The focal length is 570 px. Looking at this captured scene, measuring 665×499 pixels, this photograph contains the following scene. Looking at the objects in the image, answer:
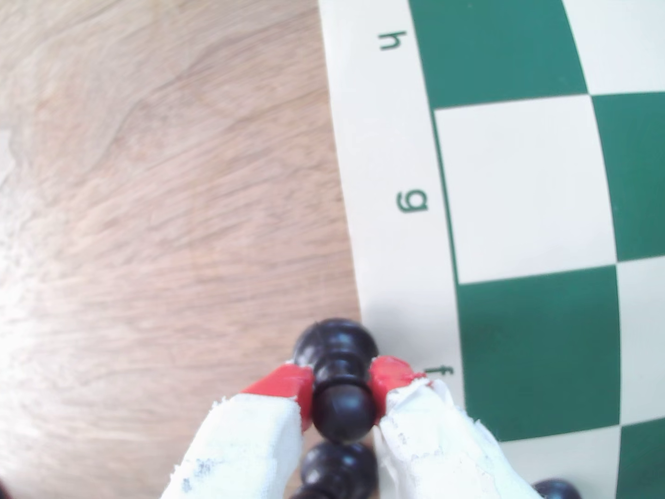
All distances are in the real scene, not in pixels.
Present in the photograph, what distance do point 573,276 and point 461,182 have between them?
0.106ft

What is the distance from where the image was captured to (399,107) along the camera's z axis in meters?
0.12

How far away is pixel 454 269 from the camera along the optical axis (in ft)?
0.40

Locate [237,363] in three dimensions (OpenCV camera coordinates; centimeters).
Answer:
(-2.3, 2.8, 13.6)

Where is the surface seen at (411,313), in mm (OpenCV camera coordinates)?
(17, 14, 123)

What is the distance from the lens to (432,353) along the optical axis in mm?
122

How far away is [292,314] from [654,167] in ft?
0.30

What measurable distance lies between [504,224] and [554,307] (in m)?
0.02

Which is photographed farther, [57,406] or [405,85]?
[57,406]

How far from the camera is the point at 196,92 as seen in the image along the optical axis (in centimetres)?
13.8

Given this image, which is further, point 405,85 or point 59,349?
point 59,349

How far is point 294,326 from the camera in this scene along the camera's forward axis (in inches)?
5.20

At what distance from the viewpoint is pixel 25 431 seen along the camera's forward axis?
0.525 feet

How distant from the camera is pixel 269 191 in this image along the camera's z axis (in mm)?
133

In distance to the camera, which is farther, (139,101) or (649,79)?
(139,101)

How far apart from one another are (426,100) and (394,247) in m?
0.03

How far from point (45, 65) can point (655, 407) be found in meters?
0.20

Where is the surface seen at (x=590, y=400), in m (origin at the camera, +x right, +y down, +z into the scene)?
(0.059, 0.034, 0.112)

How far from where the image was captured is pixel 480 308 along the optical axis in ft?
0.39

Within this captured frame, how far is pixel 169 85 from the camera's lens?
0.459ft

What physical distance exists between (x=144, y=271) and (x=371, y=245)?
0.06 m
